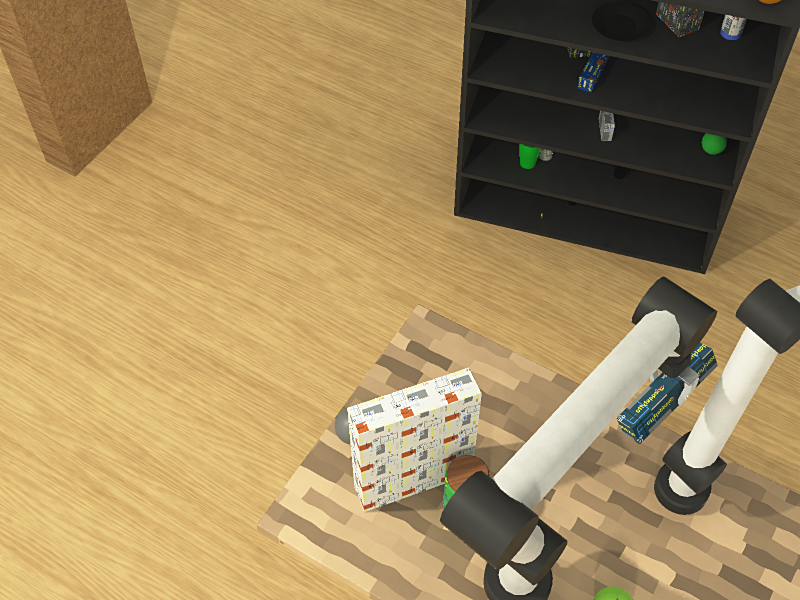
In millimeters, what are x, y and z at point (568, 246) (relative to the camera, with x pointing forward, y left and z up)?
(3308, -516, 164)

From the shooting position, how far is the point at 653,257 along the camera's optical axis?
10.708ft

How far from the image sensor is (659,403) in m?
1.812

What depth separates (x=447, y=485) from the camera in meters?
1.781

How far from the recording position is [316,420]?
116.81 inches

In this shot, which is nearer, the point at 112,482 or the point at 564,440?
the point at 564,440

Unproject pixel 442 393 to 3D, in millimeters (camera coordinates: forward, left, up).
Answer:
(1670, -66, -144)

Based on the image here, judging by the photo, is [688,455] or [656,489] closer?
[688,455]

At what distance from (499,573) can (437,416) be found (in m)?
0.291

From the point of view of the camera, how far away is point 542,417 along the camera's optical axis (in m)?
1.967

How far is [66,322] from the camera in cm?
315.5

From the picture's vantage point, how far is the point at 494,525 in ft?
4.322

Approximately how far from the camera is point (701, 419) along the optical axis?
168.3cm

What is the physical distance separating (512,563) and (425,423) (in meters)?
0.248

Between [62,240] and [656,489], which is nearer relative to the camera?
[656,489]

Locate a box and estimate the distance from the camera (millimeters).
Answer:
(662, 397), 1813 millimeters

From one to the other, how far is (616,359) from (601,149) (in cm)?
159.8

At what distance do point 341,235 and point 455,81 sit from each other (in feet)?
2.522
